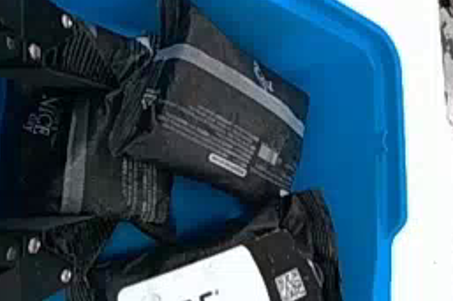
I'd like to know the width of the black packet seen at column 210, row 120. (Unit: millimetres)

66 millimetres

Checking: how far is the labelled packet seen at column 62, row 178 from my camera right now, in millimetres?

151 millimetres

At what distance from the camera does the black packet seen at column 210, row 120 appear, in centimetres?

17.4 centimetres

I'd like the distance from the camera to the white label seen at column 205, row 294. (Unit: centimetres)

17.0 centimetres

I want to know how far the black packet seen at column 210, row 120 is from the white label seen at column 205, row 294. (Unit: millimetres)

78 millimetres

